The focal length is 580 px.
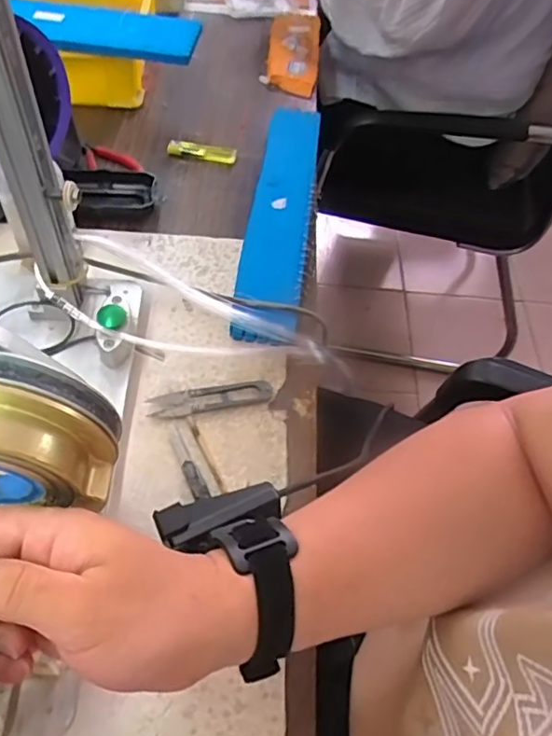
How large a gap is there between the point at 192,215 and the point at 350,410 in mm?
270

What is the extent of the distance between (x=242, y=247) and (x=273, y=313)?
0.336 feet

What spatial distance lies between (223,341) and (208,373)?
36 millimetres

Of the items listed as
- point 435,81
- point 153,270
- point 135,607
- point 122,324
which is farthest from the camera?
point 435,81

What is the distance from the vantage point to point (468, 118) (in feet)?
2.770

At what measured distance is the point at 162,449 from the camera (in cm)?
45.3

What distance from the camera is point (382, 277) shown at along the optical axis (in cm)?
150.2

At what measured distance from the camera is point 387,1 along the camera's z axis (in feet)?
2.352

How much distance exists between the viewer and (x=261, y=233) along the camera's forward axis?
59.2 cm

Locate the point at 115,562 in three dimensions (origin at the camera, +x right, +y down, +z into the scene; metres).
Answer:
(-0.072, 0.086, 0.257)

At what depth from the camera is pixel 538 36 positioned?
0.860m

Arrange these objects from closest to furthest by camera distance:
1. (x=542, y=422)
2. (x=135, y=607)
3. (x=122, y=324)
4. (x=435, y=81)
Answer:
(x=135, y=607)
(x=542, y=422)
(x=122, y=324)
(x=435, y=81)

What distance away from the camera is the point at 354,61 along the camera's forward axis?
86.0cm

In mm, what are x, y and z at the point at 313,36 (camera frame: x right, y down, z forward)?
(50, -450, 774)

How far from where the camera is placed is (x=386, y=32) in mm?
737

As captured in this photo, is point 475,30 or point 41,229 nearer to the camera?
point 41,229

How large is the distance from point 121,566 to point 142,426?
21.4cm

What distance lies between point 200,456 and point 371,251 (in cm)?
117.2

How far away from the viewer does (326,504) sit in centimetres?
33.8

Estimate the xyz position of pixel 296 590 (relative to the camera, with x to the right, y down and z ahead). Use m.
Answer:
(0.010, 0.114, 0.301)

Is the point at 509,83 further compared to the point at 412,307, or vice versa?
the point at 412,307

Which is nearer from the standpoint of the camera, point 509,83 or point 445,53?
point 445,53

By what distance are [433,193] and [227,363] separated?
0.669m
